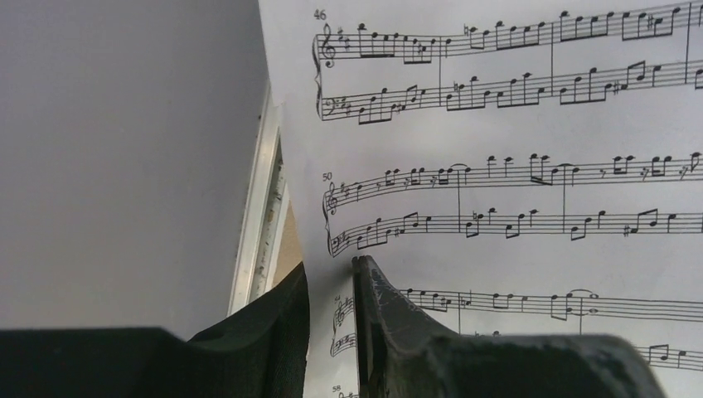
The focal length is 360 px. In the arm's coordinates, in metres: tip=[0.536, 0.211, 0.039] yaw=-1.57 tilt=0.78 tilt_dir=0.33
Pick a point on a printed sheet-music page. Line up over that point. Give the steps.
Printed sheet-music page: pixel (492, 136)
Going straight down, the gripper lands at: (338, 262)
Gap right in the image ≈ 0.058 m
Gap up in the image ≈ 0.051 m
Image right, in the arm's axes = (cos(yaw), sin(yaw)) = (cos(-1.57), sin(-1.57)) = (0.001, -1.000)
Image up, in the arm's axes = (-sin(yaw), cos(yaw)) = (1.000, 0.001)
Move = gap right × image right + gap up × image up = 0.058 × (0.001, -1.000) + 0.051 × (1.000, 0.001) = (0.051, -0.058) m
New position = tip + move = (0.536, 0.211) + (0.051, -0.058) = (0.587, 0.153) m
Distance to move = √(0.051² + (-0.058)²) = 0.077 m
Lined up before the move (within 0.02 m)? 0.077 ≥ 0.02, so no
